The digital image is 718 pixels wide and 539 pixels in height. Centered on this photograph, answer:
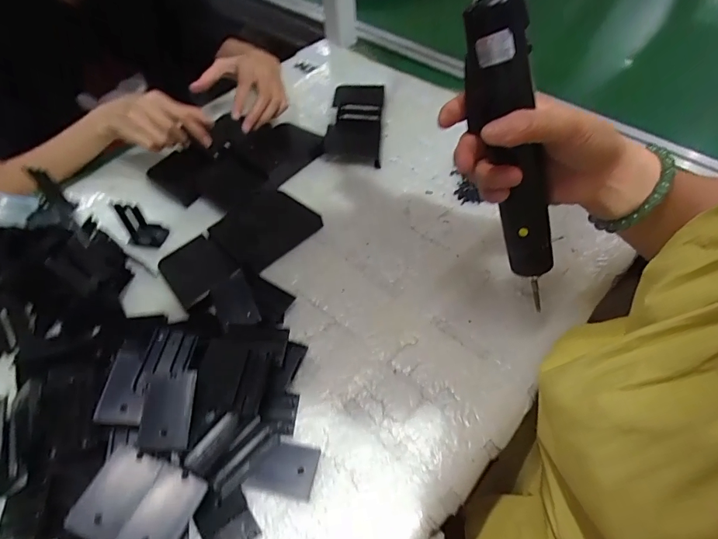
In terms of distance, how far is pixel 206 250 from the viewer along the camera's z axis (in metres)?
0.44

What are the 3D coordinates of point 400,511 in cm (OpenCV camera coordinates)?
(3.0, 17.2, 30.8)

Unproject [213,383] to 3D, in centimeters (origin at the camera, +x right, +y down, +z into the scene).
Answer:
(-11.3, 8.8, 33.7)

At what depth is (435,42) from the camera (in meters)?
0.99

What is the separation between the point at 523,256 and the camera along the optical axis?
34.7 centimetres

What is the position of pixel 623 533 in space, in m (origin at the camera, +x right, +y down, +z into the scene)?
(0.117, 0.117, 0.192)

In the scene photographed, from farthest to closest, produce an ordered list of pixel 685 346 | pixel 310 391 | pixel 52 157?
pixel 52 157 → pixel 310 391 → pixel 685 346

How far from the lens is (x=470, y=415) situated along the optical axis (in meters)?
0.35

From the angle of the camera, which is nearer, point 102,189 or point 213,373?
point 213,373

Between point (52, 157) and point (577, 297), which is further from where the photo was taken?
point (52, 157)

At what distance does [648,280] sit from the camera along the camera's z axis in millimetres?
257

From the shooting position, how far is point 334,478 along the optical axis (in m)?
0.32

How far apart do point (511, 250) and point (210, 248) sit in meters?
0.29

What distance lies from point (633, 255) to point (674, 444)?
30.7 centimetres

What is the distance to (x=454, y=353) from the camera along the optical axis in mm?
380

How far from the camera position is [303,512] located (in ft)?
1.02

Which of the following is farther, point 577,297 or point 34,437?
point 577,297

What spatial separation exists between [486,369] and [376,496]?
0.14m

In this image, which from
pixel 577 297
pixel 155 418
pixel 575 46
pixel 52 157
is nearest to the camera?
pixel 155 418

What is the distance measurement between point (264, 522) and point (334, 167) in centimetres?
38.3

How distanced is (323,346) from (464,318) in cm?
13.3

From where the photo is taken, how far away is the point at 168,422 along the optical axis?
0.32 meters

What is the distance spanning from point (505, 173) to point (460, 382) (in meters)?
0.18
